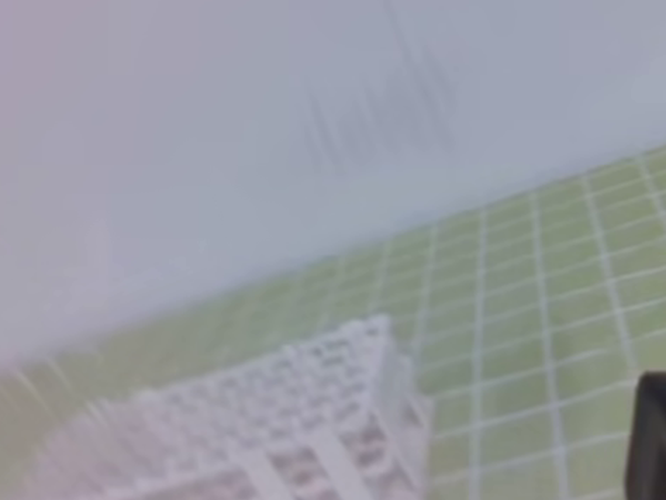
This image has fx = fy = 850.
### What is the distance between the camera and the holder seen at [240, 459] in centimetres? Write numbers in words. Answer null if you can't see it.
Forty-five centimetres.

